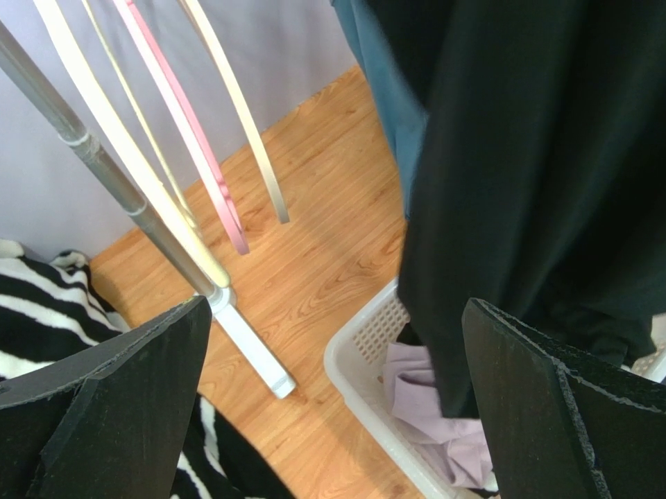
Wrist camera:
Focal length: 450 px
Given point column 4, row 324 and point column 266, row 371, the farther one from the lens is point column 266, row 371.
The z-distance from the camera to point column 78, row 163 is 25.5 in.
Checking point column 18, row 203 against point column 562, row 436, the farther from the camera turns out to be point column 18, row 203.
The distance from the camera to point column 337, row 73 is 34.1 in.
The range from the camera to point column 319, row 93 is 33.8 in.
